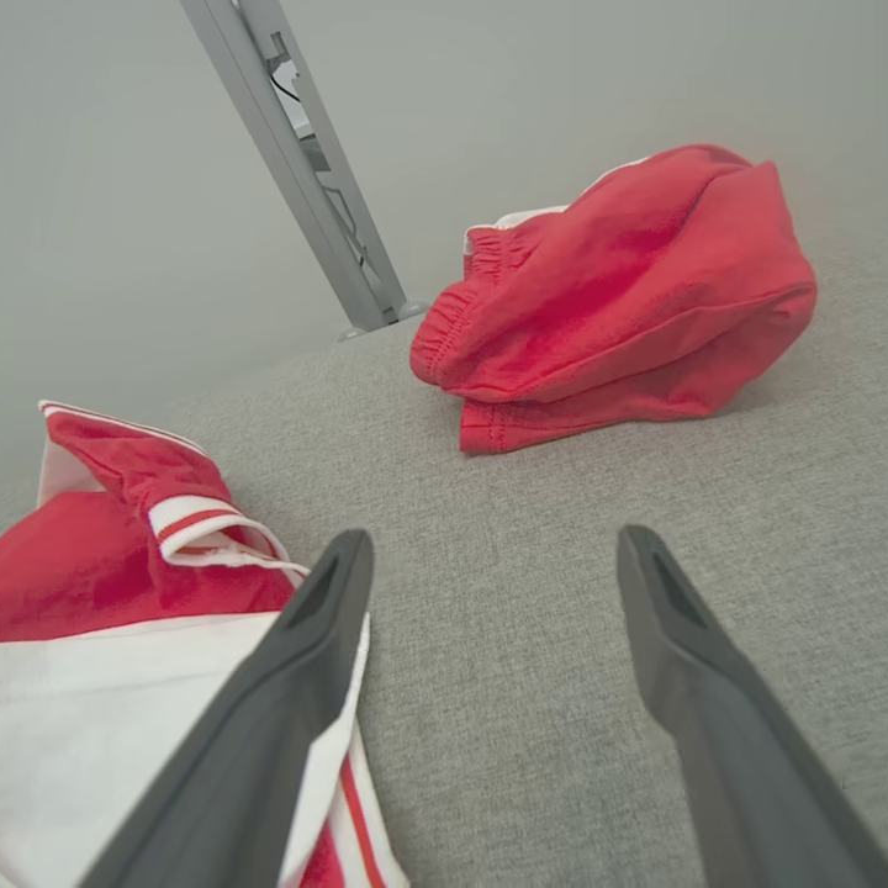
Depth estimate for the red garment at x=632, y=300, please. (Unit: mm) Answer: ~199 millimeters
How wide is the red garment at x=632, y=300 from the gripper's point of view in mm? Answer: ~84 millimeters
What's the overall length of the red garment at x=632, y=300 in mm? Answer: ~132 millimeters
